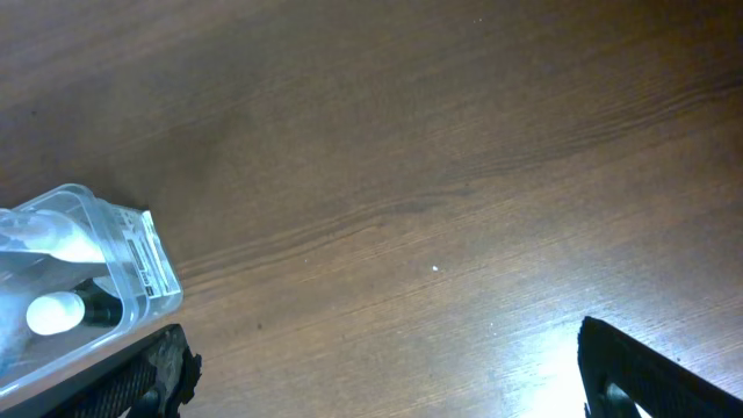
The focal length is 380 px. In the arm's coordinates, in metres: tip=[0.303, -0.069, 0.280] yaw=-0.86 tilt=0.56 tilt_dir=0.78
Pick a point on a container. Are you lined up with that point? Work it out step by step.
Container: pixel (132, 268)
Going straight down, the gripper lands at: (382, 277)
Offset right in the picture ~ -0.217 m
Offset up in the picture ~ 0.009 m
Picture right, in the arm's axes = (cos(yaw), sin(yaw)) = (cos(-0.86), sin(-0.86)) = (0.652, -0.758)
Picture up, in the arm's axes = (-sin(yaw), cos(yaw)) = (0.758, 0.652)
Move = offset right * picture right + offset up * picture up = -0.217 * (0.652, -0.758) + 0.009 * (0.758, 0.652) = (-0.135, 0.170) m
Target = tip + move = (0.303, -0.069) + (-0.135, 0.170) = (0.168, 0.101) m
Length of the move = sqrt((-0.135)**2 + 0.170**2) = 0.217 m
Lined up (within 0.02 m)? 0.217 >= 0.02, so no
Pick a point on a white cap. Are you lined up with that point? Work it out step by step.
White cap: pixel (55, 312)
Going straight down, the gripper lands at: (382, 277)
Offset right in the picture ~ -0.245 m
Offset up in the picture ~ -0.023 m
Picture right, in the arm's axes = (cos(yaw), sin(yaw)) = (cos(-0.86), sin(-0.86)) = (0.652, -0.758)
Picture up, in the arm's axes = (-sin(yaw), cos(yaw)) = (0.758, 0.652)
Move = offset right * picture right + offset up * picture up = -0.245 * (0.652, -0.758) + (-0.023) * (0.758, 0.652) = (-0.177, 0.171) m
Target = tip + move = (0.303, -0.069) + (-0.177, 0.171) = (0.126, 0.102) m
Length of the move = sqrt((-0.177)**2 + 0.171**2) = 0.246 m
Lined up (within 0.02 m)? 0.246 >= 0.02, so no
